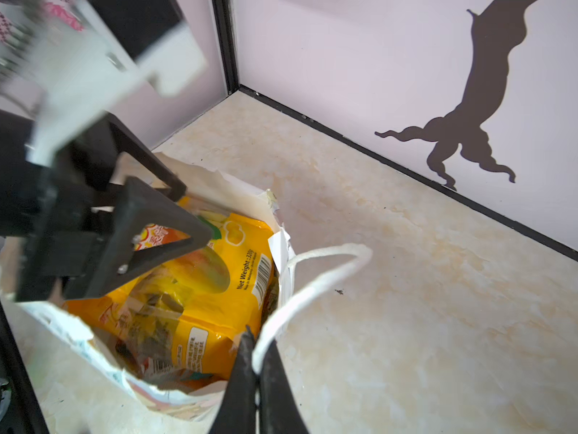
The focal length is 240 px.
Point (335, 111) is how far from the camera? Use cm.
Approximately 61.1 centimetres

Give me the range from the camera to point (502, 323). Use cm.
Approximately 41.2 centimetres

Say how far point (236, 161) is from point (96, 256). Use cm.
Approximately 47.4 centimetres

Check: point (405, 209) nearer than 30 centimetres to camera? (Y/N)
N

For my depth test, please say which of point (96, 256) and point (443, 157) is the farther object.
Point (443, 157)

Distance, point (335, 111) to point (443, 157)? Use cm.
Approximately 24.8 centimetres

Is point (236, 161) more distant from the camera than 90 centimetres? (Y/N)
N

